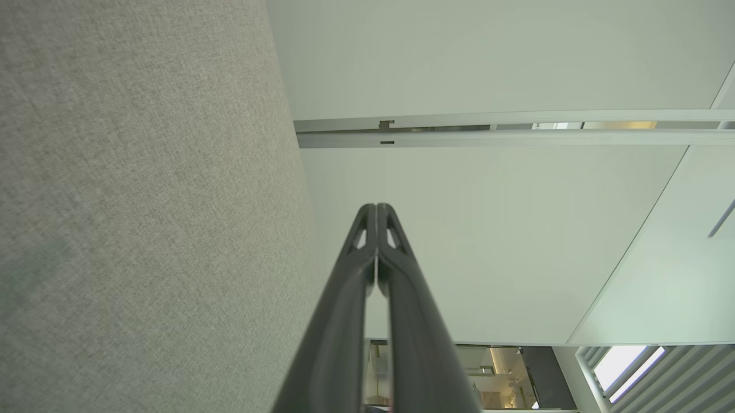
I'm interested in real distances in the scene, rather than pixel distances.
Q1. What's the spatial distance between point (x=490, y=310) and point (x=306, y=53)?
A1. That's roughly 1.078 metres.

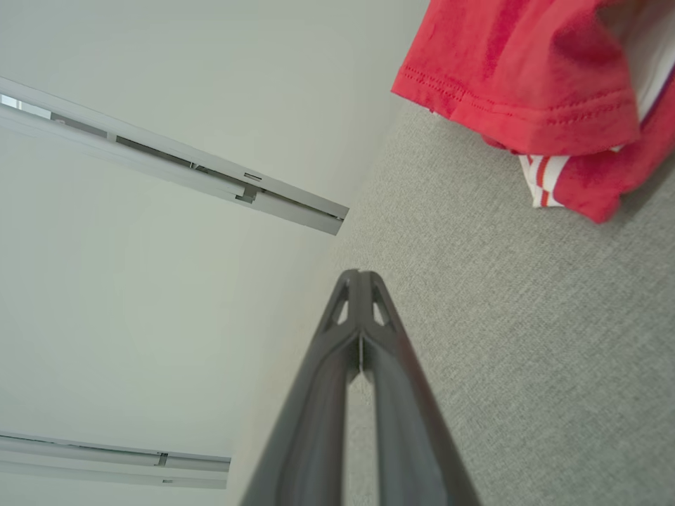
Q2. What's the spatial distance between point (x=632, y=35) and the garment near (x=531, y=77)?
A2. That's roughly 0.031 metres.

